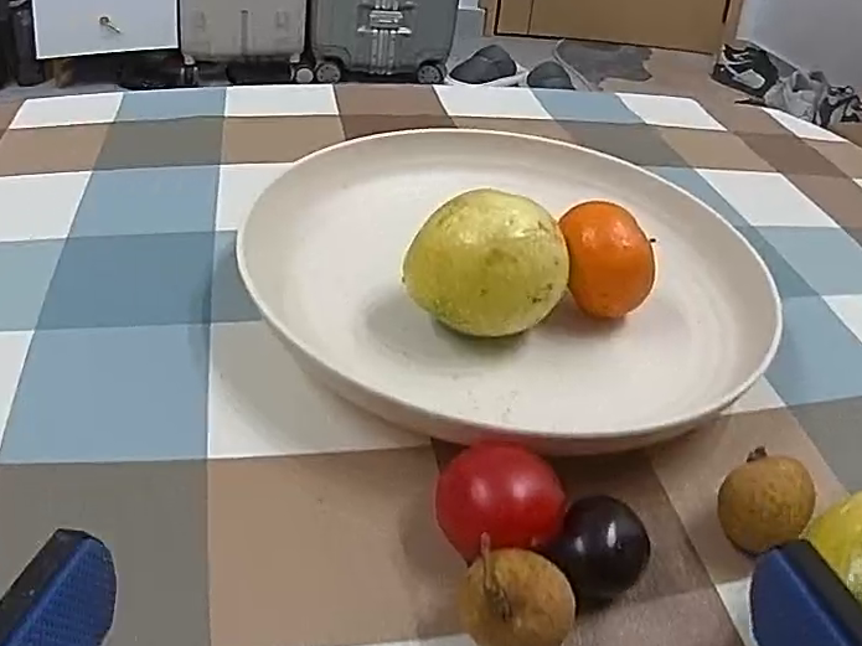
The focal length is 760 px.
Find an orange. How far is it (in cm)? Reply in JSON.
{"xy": [608, 258], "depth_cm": 25.6}
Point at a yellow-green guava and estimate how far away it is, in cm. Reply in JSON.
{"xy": [480, 263], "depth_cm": 23.2}
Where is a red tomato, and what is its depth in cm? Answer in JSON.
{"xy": [500, 499], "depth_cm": 17.7}
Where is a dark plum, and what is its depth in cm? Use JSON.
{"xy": [603, 547], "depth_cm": 17.4}
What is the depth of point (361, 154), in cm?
32.7
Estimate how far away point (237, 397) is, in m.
0.230
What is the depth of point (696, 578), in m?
0.190
